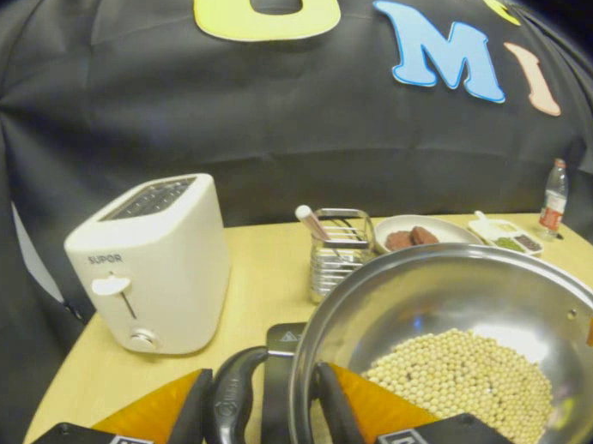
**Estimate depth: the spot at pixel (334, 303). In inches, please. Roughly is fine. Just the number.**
7

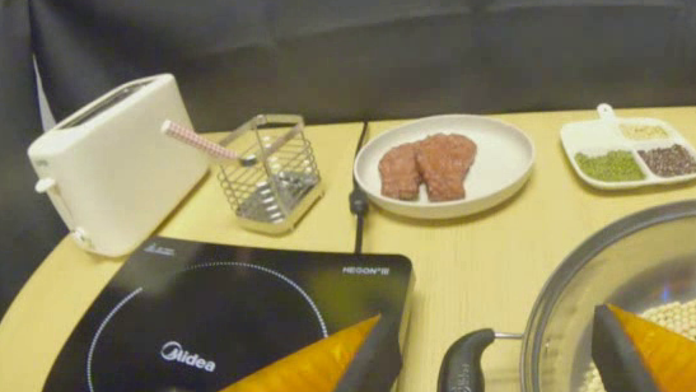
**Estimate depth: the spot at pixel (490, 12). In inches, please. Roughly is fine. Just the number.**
20

